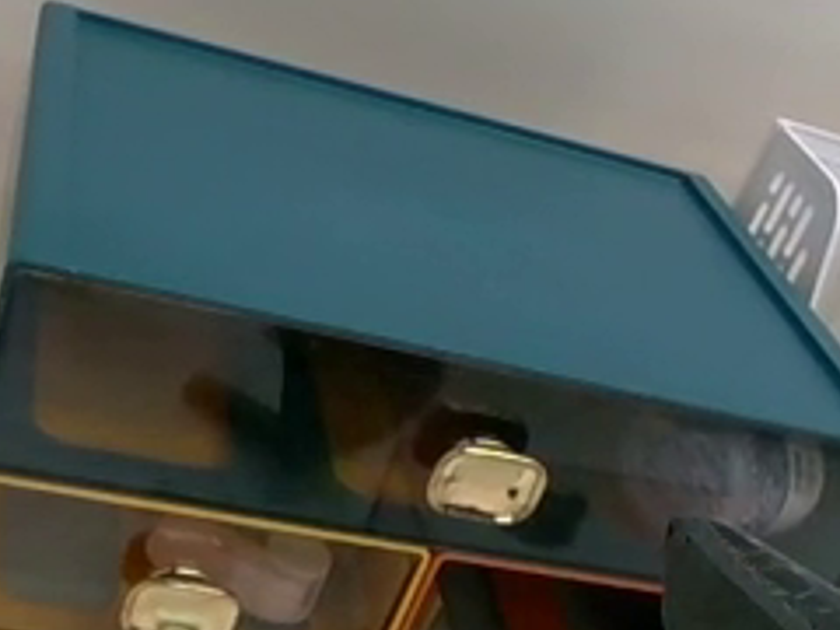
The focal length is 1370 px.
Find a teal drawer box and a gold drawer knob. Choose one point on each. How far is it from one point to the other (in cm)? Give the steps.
Teal drawer box: at (299, 299), depth ≈ 43.5 cm
Gold drawer knob: at (176, 607), depth ≈ 46.3 cm
Offset across the image ≈ 11.0 cm
Depth offset = 46.3 - 43.5 = 2.8 cm
Distance = sqrt(offset across the image^2 + depth offset^2) = sqrt(11.0^2 + 2.8^2) = 11.4 cm
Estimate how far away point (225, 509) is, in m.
0.454
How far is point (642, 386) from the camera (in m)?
0.460
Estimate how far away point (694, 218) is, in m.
0.620
